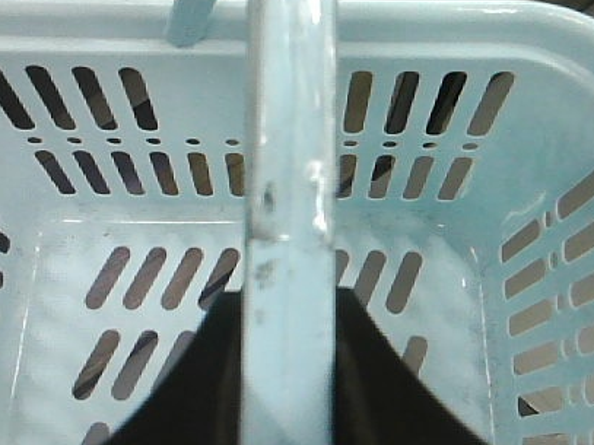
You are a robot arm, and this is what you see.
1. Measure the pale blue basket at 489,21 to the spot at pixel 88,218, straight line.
8.4 inches
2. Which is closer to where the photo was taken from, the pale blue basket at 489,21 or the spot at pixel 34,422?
The pale blue basket at 489,21
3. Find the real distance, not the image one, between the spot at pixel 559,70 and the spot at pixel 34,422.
10.1 inches
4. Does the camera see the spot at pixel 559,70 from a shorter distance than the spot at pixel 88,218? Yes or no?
Yes
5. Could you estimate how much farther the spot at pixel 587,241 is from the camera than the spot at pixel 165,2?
1.4 inches
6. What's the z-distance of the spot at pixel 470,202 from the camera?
13.1 inches
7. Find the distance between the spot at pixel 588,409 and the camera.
9.7 inches
